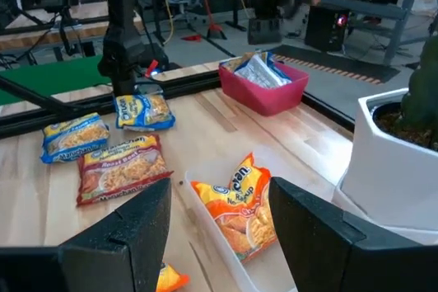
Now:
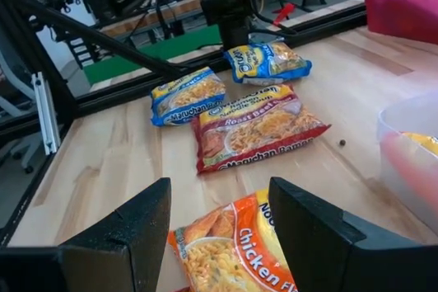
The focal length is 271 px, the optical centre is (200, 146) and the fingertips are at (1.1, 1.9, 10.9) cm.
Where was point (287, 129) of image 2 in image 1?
[144, 173]
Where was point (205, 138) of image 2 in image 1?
[85, 177]
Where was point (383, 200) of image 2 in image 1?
[192, 222]
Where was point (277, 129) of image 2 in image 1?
[137, 173]
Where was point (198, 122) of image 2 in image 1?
[83, 162]
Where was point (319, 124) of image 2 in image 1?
[165, 171]
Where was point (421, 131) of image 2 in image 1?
[214, 180]
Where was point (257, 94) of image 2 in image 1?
[129, 142]
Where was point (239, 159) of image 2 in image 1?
[108, 194]
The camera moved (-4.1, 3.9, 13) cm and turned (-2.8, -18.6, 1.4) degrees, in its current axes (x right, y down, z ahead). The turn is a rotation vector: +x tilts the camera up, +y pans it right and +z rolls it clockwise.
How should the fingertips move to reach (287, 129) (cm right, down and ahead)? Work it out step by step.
In image 1: (144, 173)
Lens distortion: small
With the camera's turn undone = (144, 173) rotated by (2.8, 18.6, -1.4) degrees = (233, 160)
Shift in x = 233 - 287 = -54 px
Pixels from centre = 233 - 200 = 33 px
Depth = (focal length · move right - pixels from centre · move ahead) / shift = (271 · (-4.1) - 33 · 13) / (-54) = (-1111.1 - 429) / (-54) = -1540.1 / (-54) = 28.5 cm
Right of the camera = (x - centre x) · depth / focal length = (287 - 200) · 28.5 / 271 = 9.1 cm
Down from the camera = (y - centre y) · depth / focal length = (129 - 146) · 28.5 / 271 = -1.8 cm
Offset = (right, down, depth) - fingertips = (9.1, -1.8, 28.5) - (1.1, 1.9, 10.9) = (8.0, -3.7, 17.6) cm
Between the fingers? no
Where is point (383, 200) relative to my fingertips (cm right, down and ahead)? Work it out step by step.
In image 1: (192, 222)
Lens distortion: small
With the camera's turn undone = (192, 222) rotated by (2.8, 18.6, -1.4) degrees = (284, 210)
Shift in x = 284 - 383 = -99 px
Pixels from centre = 284 - 200 = 84 px
Depth = (focal length · move right - pixels from centre · move ahead) / shift = (271 · (-4.1) - 84 · 13) / (-99) = (-1111.1 - 1092) / (-99) = -2203.1 / (-99) = 22.3 cm
Right of the camera ≈ 15.3 cm
Down from the camera ≈ 4.5 cm
Offset = (right, down, depth) - fingertips = (15.3, 4.5, 22.3) - (1.1, 1.9, 10.9) = (14.2, 2.6, 11.4) cm
Between the fingers? no
